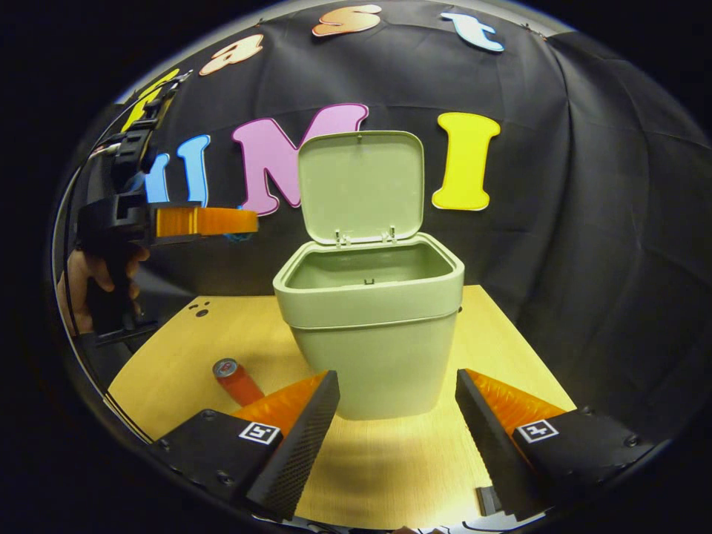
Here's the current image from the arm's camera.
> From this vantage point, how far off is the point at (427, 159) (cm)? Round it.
50
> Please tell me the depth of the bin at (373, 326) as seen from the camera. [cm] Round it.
22
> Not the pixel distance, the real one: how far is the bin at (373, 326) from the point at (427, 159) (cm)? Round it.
47
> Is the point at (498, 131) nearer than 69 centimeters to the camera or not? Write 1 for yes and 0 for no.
1
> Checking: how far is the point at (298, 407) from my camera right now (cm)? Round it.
10
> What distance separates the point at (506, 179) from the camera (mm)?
493
